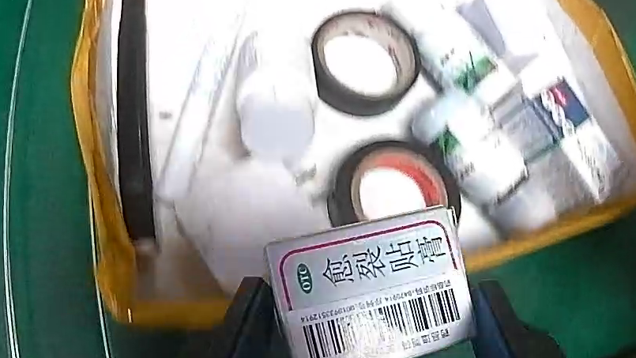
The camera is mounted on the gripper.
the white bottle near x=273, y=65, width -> ~0.033 m
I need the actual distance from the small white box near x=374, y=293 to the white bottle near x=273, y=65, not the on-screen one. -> ~0.115 m
